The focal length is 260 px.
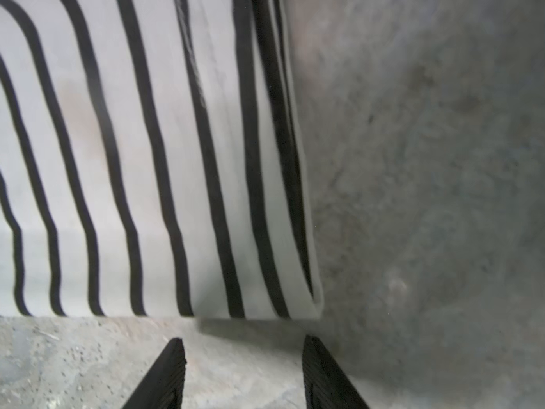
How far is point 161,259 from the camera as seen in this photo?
0.317 ft

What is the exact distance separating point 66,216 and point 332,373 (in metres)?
0.11

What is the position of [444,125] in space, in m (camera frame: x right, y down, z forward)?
(0.046, -0.020, 0.077)

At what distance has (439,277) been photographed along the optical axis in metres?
0.09

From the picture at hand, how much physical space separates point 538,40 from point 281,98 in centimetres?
6.2

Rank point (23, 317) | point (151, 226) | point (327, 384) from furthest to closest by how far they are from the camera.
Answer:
point (23, 317) → point (151, 226) → point (327, 384)

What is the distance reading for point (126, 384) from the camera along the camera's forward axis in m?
0.11

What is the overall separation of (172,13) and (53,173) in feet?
0.23

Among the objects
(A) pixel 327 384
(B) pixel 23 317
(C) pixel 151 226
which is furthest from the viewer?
(B) pixel 23 317

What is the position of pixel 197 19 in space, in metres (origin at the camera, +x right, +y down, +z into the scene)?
(-0.022, -0.050, 0.074)

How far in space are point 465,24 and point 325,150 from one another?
43 millimetres

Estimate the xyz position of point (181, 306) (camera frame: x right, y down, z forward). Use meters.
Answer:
(-0.036, 0.038, 0.101)

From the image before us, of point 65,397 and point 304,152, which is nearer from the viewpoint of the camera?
point 304,152

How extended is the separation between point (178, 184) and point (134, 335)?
0.07 m

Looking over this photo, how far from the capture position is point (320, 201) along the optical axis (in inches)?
3.36

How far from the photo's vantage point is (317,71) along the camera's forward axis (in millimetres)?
77

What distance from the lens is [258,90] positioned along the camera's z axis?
0.258 ft

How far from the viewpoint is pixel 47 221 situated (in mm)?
96

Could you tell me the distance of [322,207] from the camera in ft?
0.28

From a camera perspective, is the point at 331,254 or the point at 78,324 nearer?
the point at 331,254

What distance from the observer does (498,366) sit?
0.09 meters

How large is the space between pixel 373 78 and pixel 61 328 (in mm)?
156

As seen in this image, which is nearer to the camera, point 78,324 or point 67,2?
point 67,2
